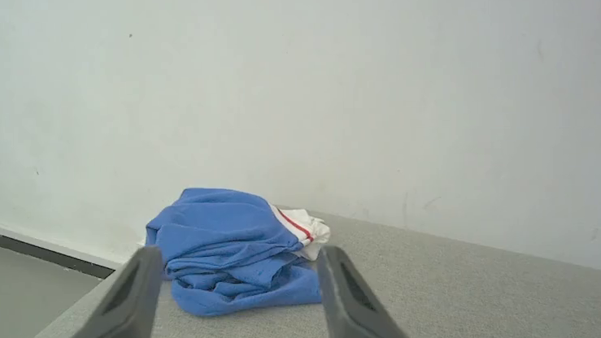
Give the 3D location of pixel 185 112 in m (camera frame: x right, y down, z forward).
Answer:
(-0.217, -0.105, 0.749)

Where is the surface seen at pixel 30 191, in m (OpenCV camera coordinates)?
(-0.693, 0.052, 0.949)

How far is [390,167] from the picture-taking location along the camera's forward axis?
0.669 metres

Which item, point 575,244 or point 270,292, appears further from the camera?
point 575,244

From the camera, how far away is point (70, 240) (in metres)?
0.970

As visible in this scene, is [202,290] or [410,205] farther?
[410,205]

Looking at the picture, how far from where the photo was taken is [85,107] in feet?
2.664

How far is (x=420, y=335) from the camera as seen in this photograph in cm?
31.7

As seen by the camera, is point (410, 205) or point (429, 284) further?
point (410, 205)

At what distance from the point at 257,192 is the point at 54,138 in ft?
1.649

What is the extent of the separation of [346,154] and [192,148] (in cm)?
29.8

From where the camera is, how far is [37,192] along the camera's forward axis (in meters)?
0.944

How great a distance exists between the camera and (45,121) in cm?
85.6

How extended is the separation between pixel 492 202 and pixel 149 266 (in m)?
0.641

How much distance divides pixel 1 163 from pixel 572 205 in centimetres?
121.0

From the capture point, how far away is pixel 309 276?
0.359 metres

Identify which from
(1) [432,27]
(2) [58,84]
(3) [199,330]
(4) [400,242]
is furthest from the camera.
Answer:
(2) [58,84]

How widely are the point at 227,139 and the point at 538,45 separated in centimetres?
48.5

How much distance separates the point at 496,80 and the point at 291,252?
0.398 m

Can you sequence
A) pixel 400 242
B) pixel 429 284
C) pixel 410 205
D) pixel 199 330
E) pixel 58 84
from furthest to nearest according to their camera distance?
pixel 58 84 → pixel 410 205 → pixel 400 242 → pixel 429 284 → pixel 199 330

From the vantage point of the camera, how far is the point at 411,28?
0.604 metres

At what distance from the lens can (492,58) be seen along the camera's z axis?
1.920 feet

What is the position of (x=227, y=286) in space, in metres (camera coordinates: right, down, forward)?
(-0.065, 0.104, 0.339)
